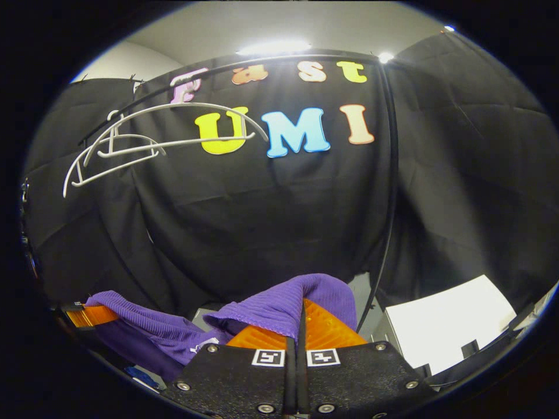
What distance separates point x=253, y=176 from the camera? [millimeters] It's roughly 1018 millimeters from the lens.
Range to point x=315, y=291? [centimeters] The depth is 14.3 centimeters.
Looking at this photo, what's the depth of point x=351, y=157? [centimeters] 99.5 centimeters from the camera.
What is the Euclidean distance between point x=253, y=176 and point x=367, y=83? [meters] Estimated: 1.059 meters.
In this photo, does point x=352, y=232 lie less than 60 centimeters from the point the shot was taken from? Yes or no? no
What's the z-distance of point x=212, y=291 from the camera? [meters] Somewhere near 1.128 meters.
